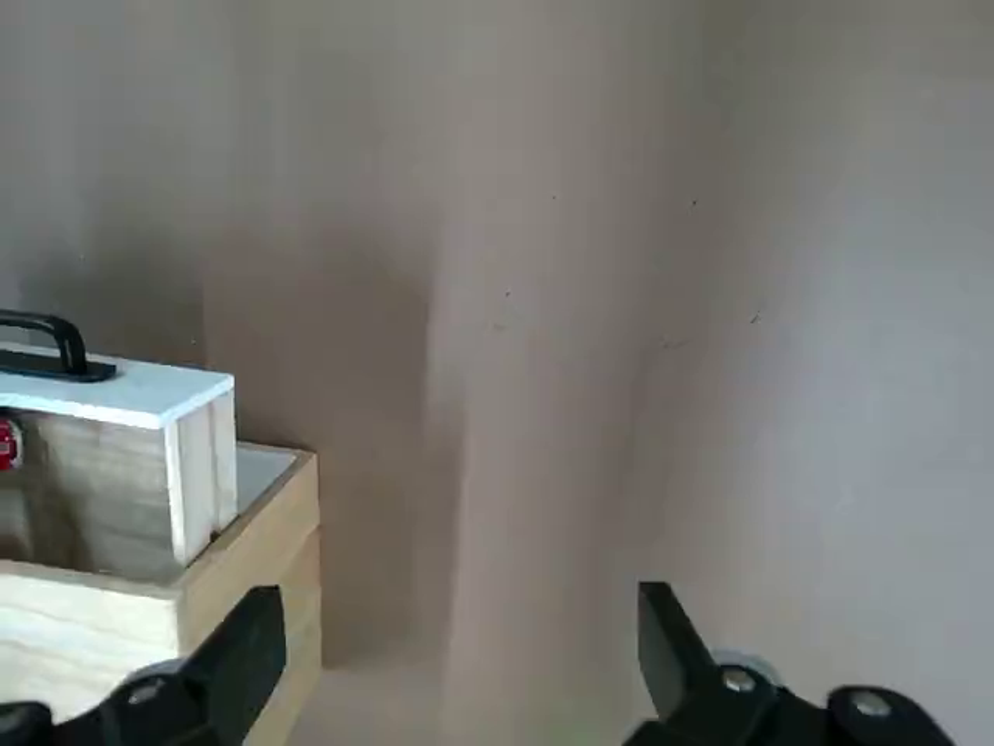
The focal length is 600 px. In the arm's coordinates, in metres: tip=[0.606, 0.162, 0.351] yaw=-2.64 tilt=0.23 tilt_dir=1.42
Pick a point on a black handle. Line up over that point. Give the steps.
Black handle: pixel (70, 366)
Going straight down, the gripper lands at: (550, 316)
Error right in the image ≈ -0.291 m
Error up in the image ≈ -0.004 m
Image right, in the arm's axes = (cos(yaw), sin(yaw)) = (cos(-2.64), sin(-2.64)) = (-0.877, -0.481)
Image up, in the arm's axes = (-sin(yaw), cos(yaw)) = (0.481, -0.877)
Move = error right * image right + error up * image up = -0.291 * (-0.877, -0.481) + (-0.004) * (0.481, -0.877) = (0.253, 0.143) m
New position = tip + move = (0.606, 0.162) + (0.253, 0.143) = (0.859, 0.305) m
Distance to move = sqrt(0.253^2 + 0.143^2) = 0.291 m
Already lined up (within 0.02 m)? 0.291 >= 0.02, so no
